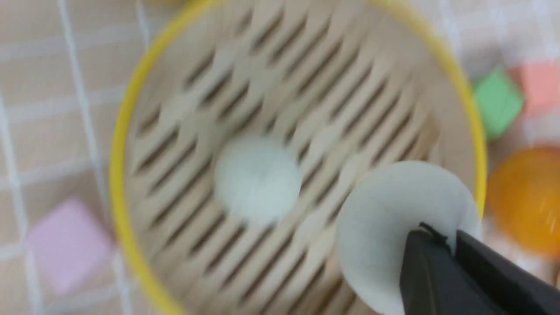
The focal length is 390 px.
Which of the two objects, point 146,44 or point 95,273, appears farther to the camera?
point 146,44

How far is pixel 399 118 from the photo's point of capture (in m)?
0.283

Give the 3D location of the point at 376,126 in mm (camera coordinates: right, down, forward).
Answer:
(68, -26, 284)

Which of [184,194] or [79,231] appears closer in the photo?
[79,231]

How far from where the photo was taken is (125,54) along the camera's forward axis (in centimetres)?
27.0

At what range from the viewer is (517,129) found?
34.0 cm

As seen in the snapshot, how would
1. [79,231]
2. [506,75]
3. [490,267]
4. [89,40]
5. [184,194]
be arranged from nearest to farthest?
1. [490,267]
2. [79,231]
3. [184,194]
4. [89,40]
5. [506,75]

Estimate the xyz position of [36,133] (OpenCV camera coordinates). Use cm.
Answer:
(-15.5, -1.8, 25.0)

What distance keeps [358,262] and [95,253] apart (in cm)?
15.8

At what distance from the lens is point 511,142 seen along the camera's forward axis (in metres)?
0.336

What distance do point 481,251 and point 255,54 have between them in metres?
0.203

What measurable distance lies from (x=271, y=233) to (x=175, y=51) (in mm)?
122

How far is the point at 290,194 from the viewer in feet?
0.825

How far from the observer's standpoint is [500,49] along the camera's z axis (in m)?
0.347

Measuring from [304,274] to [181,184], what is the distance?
0.095 meters

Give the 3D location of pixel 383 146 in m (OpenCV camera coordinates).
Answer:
(0.072, -0.012, 0.281)

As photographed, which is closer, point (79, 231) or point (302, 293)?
point (79, 231)

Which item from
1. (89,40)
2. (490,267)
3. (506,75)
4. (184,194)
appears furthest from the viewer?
(506,75)

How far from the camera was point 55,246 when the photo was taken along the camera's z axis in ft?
0.693

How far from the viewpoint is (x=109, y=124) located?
26.1cm

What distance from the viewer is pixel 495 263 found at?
92 mm

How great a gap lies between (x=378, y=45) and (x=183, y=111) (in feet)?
0.450

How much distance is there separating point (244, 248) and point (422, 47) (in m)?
0.173
